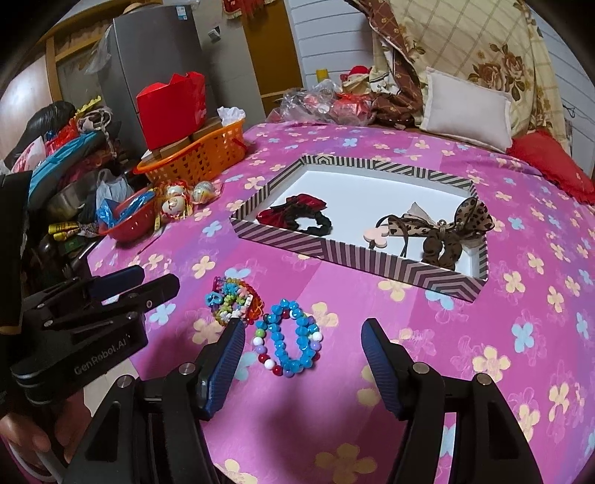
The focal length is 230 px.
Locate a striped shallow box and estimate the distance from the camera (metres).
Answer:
(375, 260), 0.224 metres

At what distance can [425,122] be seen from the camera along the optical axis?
687 mm

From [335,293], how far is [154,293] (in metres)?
0.172

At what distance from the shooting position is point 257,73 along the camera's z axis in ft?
3.538

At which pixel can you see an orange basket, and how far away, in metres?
[208, 156], 0.505 metres

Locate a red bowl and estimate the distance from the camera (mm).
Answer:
(130,220), 357 mm

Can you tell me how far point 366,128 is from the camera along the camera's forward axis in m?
0.667

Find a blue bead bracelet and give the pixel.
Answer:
(292,343)

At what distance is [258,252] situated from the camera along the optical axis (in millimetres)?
304

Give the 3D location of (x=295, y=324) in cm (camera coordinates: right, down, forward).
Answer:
(-0.4, 5.9, 21.9)

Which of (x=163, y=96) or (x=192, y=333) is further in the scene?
(x=163, y=96)

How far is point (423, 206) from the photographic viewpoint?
0.308 meters

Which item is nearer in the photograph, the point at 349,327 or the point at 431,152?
the point at 349,327

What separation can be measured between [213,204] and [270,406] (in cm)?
39.3

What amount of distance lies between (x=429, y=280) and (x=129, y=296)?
0.251 metres

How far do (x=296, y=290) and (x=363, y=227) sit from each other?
13.0 centimetres

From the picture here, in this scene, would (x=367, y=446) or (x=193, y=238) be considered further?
(x=193, y=238)

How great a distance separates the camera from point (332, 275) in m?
0.254

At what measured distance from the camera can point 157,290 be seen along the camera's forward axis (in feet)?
0.443

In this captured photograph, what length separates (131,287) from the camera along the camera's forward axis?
161 millimetres

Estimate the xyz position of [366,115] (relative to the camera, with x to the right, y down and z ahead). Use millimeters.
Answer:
(272, -605, 766)
